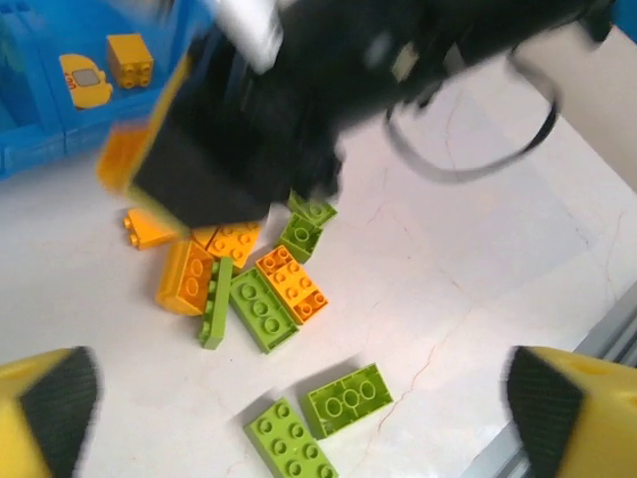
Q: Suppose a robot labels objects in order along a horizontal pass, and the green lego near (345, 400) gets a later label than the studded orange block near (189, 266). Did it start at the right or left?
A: left
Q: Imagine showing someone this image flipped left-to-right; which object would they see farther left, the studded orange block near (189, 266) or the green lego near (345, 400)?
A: the green lego
